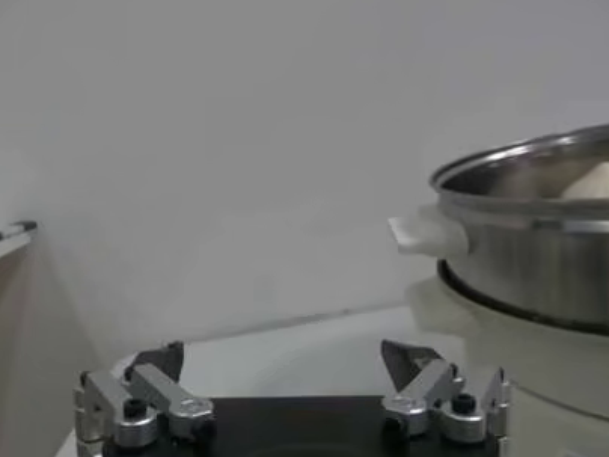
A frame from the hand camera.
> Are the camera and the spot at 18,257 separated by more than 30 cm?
Yes.
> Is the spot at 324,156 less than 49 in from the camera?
Yes.
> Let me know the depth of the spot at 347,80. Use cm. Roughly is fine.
65 cm.
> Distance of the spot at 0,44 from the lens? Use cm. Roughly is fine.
62 cm.
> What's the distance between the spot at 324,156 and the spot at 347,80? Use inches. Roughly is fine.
4 in.
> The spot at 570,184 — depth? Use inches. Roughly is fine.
19 in.
